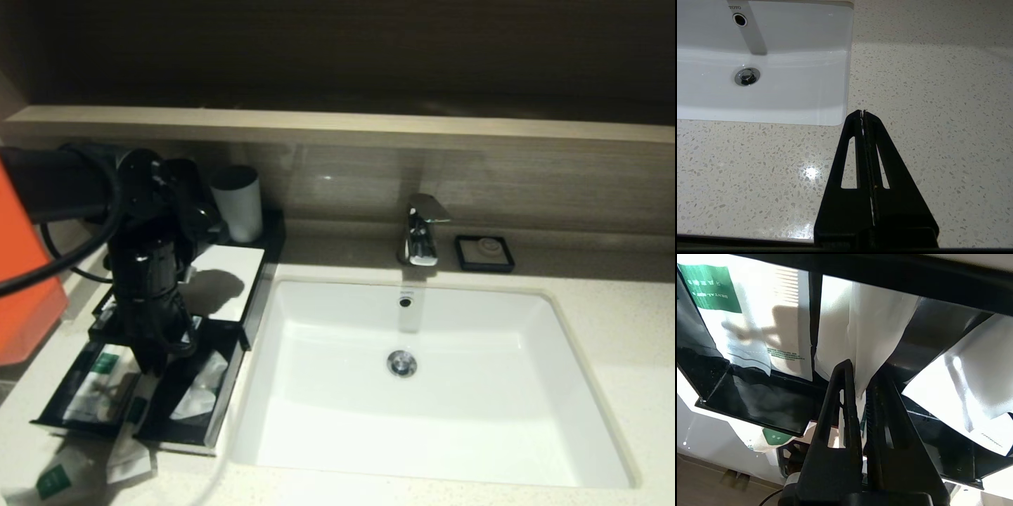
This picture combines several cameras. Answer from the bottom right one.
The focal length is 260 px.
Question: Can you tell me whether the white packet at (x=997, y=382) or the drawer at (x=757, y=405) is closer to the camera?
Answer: the white packet

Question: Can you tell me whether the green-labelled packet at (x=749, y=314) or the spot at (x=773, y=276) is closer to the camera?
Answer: the spot at (x=773, y=276)

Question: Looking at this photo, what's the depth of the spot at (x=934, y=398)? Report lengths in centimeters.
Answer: 15.5 cm

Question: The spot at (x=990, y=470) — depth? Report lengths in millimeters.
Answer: 160 mm

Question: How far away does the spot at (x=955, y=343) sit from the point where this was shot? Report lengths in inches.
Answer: 5.3 in

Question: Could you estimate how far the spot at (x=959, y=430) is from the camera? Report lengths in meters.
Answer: 0.148 m

